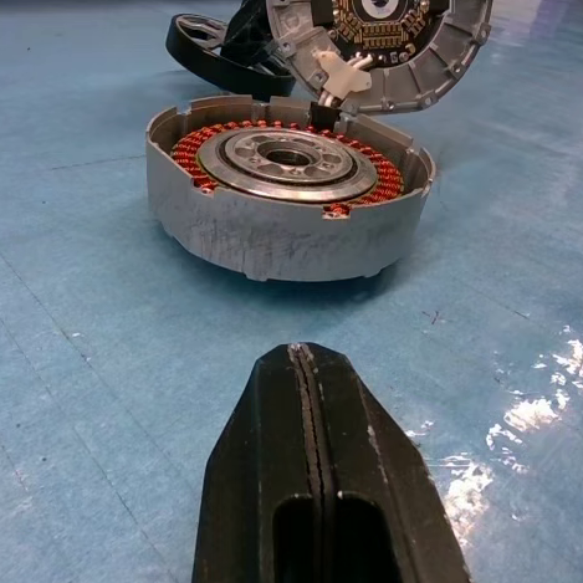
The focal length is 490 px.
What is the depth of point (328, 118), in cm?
19.5
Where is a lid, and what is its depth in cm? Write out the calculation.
Pixel: (368, 51)
Edges: (277, 52), (476, 52)
Apparent span = 476 - 277 = 199 px
Real span: about 7.8 cm
Distance from the camera = focal length * real span / apparent span = 490 * 7.8 / 199 = 19.2 cm
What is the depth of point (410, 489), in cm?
6.3
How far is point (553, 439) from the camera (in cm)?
11.8
